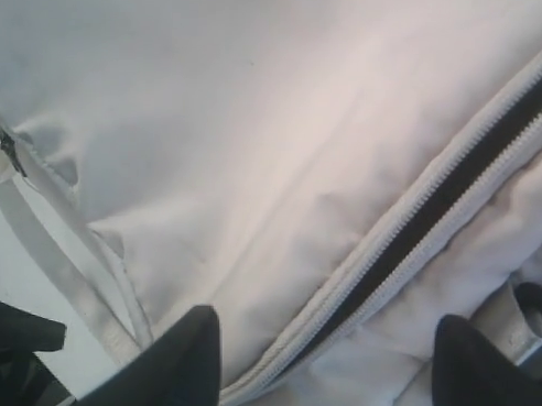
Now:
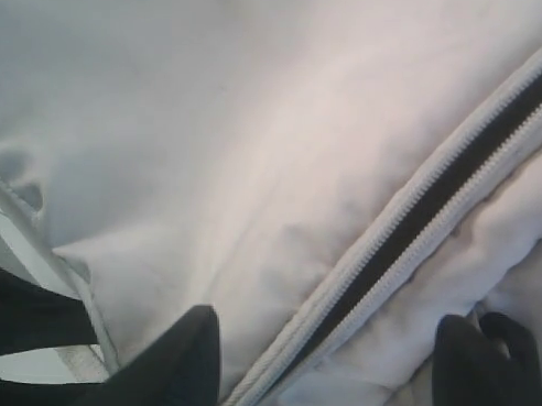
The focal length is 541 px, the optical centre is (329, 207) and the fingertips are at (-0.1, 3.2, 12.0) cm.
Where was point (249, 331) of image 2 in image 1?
[279, 297]
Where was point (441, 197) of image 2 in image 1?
[479, 164]
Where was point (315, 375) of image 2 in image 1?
[347, 344]
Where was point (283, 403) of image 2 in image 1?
[315, 370]
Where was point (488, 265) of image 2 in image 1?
[525, 233]
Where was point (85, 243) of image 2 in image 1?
[119, 218]
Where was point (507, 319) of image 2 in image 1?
[541, 289]
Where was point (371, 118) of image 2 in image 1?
[407, 87]
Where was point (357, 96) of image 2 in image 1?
[391, 66]
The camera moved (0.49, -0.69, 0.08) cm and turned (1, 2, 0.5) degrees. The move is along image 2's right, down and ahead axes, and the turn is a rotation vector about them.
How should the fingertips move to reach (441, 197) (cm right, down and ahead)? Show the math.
Match in image 1: (479, 164)
Lens distortion: small
Corrected for the turn = (479, 164) rotated by (-1, -2, -0.5) degrees = (458, 173)
Disparity in y = 173 − 197 = -24 px
Pixels from centre = 173 − 207 = -34 px
Depth = (focal length × move down − pixels from centre × move ahead) ÷ disparity = (541 × (-0.69) − (-34) × 0.08) ÷ (-24) = (-373.29 − (-2.72)) ÷ (-24) = -370.57 ÷ (-24) = 15.4 cm
Right of the camera = (x − centre x) × depth ÷ focal length = (441 − 329) × 15.4 ÷ 541 = 3.2 cm
Down from the camera = (y − centre y) × depth ÷ focal length = (197 − 207) × 15.4 ÷ 541 = -0.3 cm
From the fingertips = (right, down, depth) − fingertips = (3.2, -0.3, 15.4) − (-0.1, 3.2, 12.0) = (3.3, -3.5, 3.4) cm
Between the fingers? no
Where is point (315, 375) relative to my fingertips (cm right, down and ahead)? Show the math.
Match in image 1: (347, 344)
Lens distortion: small
Corrected for the turn = (347, 344) rotated by (-1, -2, -0.5) degrees = (329, 354)
Disparity in y = 354 − 375 = -21 px
Pixels from centre = 354 − 207 = 147 px
Depth = (focal length × move down − pixels from centre × move ahead) ÷ disparity = (541 × (-0.69) − 147 × 0.08) ÷ (-21) = (-373.29 − 11.76) ÷ (-21) = -385.05 ÷ (-21) = 18.3 cm
Right of the camera = (x − centre x) × depth ÷ focal length = (315 − 329) × 18.3 ÷ 541 = -0.5 cm
Down from the camera = (y − centre y) × depth ÷ focal length = (375 − 207) × 18.3 ÷ 541 = 5.7 cm
From the fingertips = (right, down, depth) − fingertips = (-0.5, 5.7, 18.3) − (-0.1, 3.2, 12.0) = (-0.4, 2.5, 6.3) cm
Between the fingers? no
